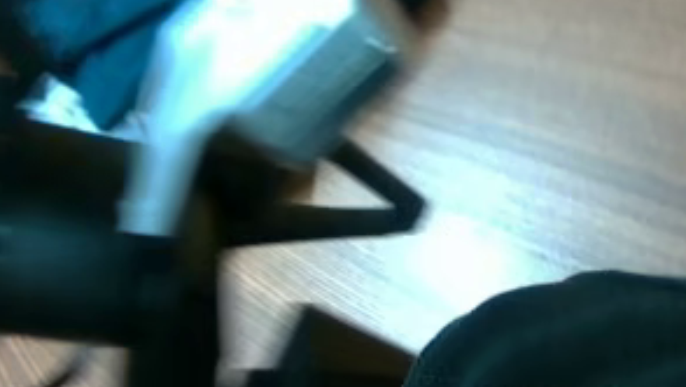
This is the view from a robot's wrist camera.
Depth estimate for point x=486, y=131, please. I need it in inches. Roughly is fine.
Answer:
17
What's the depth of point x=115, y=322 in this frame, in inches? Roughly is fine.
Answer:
7
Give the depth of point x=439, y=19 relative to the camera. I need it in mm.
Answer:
490
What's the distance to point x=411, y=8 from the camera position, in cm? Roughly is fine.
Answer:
50
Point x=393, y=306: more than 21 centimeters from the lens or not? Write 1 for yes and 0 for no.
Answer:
1
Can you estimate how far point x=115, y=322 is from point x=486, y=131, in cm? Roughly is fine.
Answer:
28
